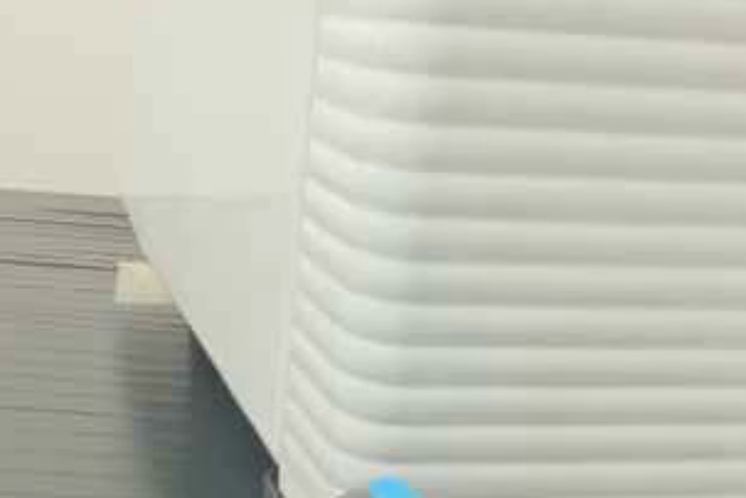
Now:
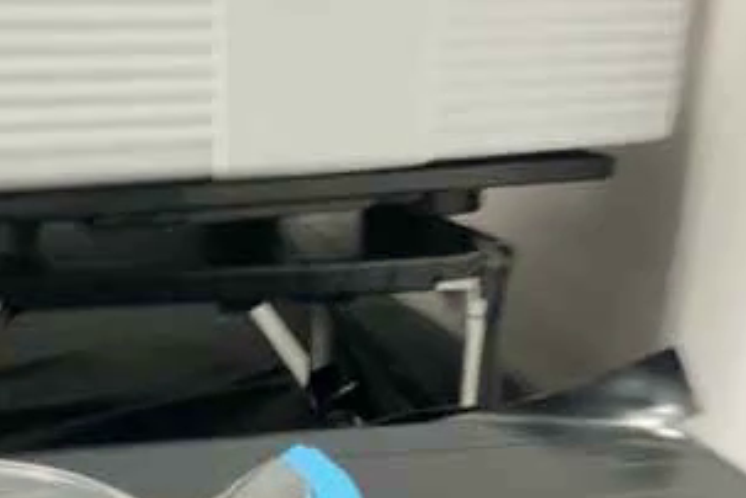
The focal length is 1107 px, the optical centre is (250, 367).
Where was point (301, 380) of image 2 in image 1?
out of view
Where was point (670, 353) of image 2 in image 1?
out of view
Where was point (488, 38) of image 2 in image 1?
out of view
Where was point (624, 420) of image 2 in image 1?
out of view
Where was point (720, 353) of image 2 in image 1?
out of view
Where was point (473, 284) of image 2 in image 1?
out of view
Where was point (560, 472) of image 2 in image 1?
out of view
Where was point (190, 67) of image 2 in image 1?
out of view
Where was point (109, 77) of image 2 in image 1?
out of view
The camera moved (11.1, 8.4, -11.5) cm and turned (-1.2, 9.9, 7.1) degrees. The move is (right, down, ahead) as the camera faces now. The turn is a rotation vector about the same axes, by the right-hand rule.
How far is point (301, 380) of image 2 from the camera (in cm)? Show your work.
Match in image 1: out of view, so can't triangulate
Depth ~ 76.0 cm
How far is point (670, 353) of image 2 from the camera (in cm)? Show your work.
Match in image 1: out of view, so can't triangulate
Depth ~ 25.6 cm
